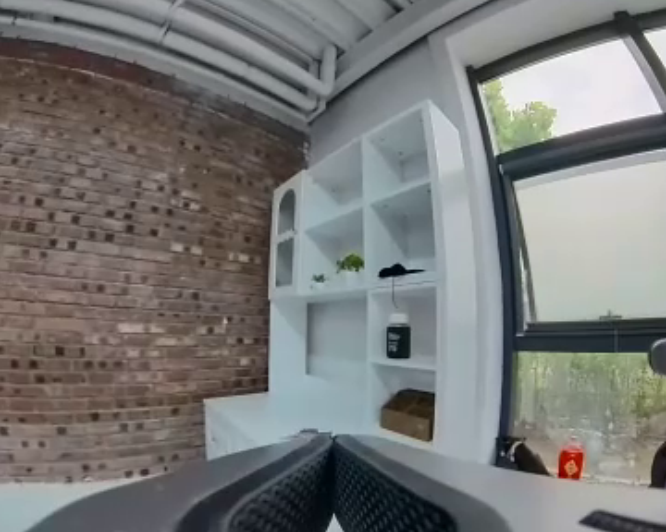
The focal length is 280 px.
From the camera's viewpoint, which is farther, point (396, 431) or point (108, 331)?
point (108, 331)

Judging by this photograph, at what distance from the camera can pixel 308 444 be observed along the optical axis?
93 millimetres

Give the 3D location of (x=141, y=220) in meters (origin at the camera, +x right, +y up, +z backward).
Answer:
(-0.900, 0.234, -1.173)

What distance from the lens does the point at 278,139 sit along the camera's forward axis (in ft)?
5.896

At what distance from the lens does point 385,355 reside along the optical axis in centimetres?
92.1

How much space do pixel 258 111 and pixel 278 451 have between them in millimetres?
2014

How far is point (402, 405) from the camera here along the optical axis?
836 millimetres

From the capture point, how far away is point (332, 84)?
1.566 meters

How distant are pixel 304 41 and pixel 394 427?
2.137 metres

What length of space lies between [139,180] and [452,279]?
141.9cm

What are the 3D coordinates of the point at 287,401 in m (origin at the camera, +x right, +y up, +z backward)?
(-0.211, -0.631, -1.194)

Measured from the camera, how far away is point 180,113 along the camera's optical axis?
1.357 m

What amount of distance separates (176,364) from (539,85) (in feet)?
7.601

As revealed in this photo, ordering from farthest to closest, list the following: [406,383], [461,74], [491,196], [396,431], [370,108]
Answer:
1. [370,108]
2. [461,74]
3. [491,196]
4. [406,383]
5. [396,431]

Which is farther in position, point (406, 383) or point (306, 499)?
point (406, 383)

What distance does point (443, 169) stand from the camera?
86.0cm

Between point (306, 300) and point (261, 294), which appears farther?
point (261, 294)

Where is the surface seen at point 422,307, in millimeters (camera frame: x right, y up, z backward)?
(354, -160, -1066)

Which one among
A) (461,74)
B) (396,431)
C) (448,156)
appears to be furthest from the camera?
(461,74)

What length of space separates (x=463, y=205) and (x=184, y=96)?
156.2 centimetres

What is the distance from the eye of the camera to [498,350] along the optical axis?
1018 mm

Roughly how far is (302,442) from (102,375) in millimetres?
1363

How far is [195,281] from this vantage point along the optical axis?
1.312 meters
